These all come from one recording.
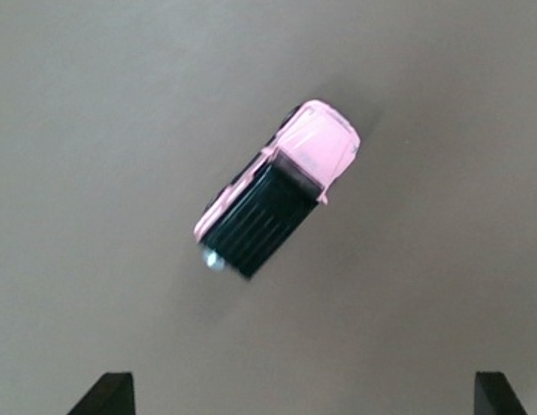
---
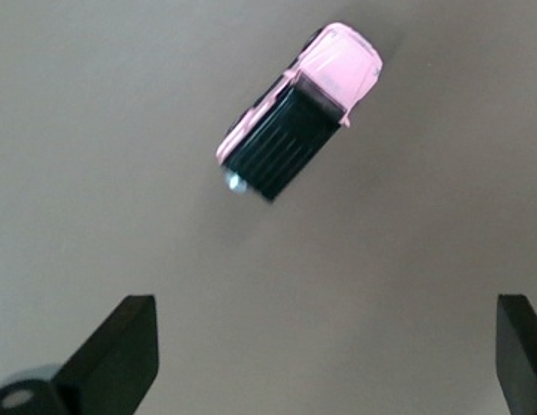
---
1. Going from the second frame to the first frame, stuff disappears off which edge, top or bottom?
bottom
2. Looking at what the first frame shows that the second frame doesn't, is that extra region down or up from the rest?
up
